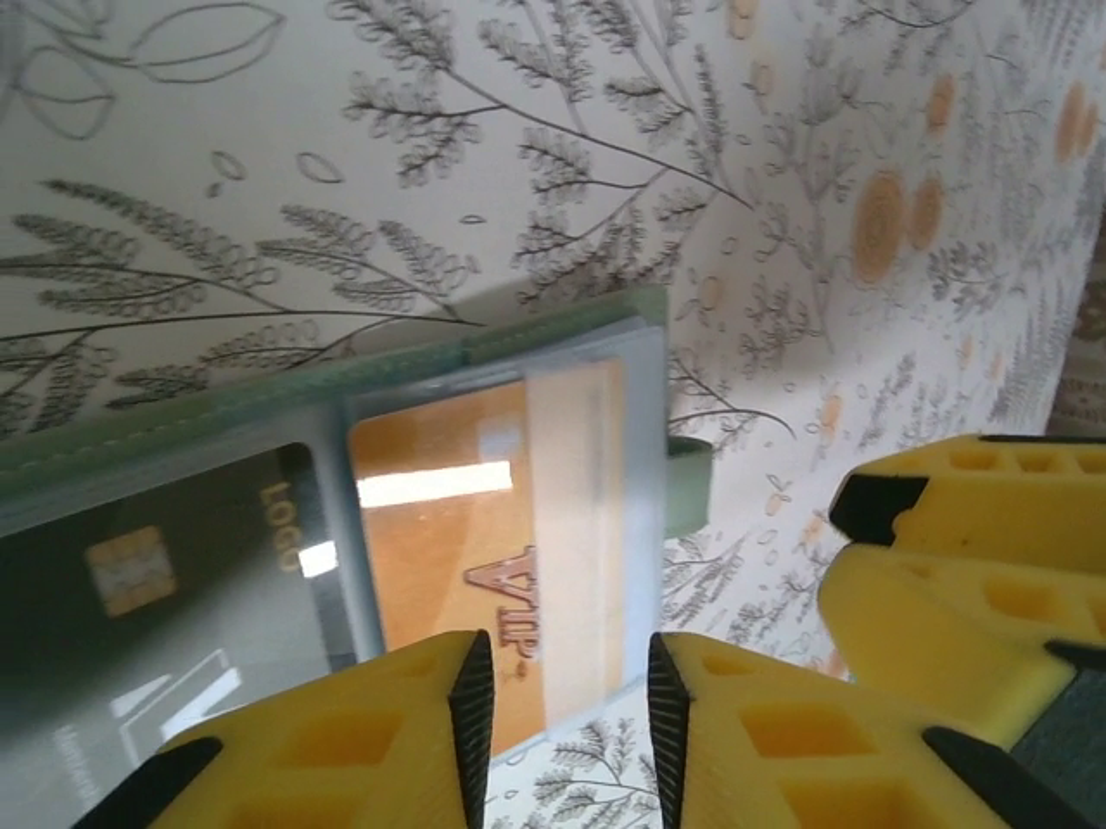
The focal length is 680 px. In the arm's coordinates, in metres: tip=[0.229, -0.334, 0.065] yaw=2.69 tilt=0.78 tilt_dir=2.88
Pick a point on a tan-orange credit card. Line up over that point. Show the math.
Tan-orange credit card: at (443, 470)
Going straight down, the gripper lands at: (421, 562)
Error right in the image ≈ 0.006 m
Error up in the image ≈ 0.016 m
Image right, in the arm's axes = (cos(yaw), sin(yaw)) = (cos(2.69), sin(2.69)) = (-0.900, 0.436)
Image up, in the arm's axes = (-sin(yaw), cos(yaw)) = (-0.436, -0.900)
Move = error right × image right + error up × image up = 0.006 × (-0.900, 0.436) + 0.016 × (-0.436, -0.900) = (-0.012, -0.012) m
Target = tip + move = (0.229, -0.334) + (-0.012, -0.012) = (0.217, -0.346) m
Distance to move = √((-0.012)² + (-0.012)²) = 0.017 m
Lined up to begin with (within 0.02 m)? 0.017 < 0.02, so yes
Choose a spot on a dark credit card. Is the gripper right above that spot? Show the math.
Dark credit card: at (166, 605)
Going straight down, the gripper lands at: (421, 562)
Error right in the image ≈ -0.039 m
Error up in the image ≈ 0.008 m, ignoring height (the point only appears below the landing spot because of the viewpoint)
Image right, in the arm's axes = (cos(yaw), sin(yaw)) = (cos(2.69), sin(2.69)) = (-0.900, 0.436)
Image up, in the arm's axes = (-sin(yaw), cos(yaw)) = (-0.436, -0.900)
Move = error right × image right + error up × image up = -0.039 × (-0.900, 0.436) + 0.008 × (-0.436, -0.900) = (0.032, -0.024) m
Target = tip + move = (0.229, -0.334) + (0.032, -0.024) = (0.261, -0.358) m
Distance to move = √(0.032² + (-0.024)²) = 0.040 m
Lined up (within 0.02 m)? 0.040 ≥ 0.02, so no
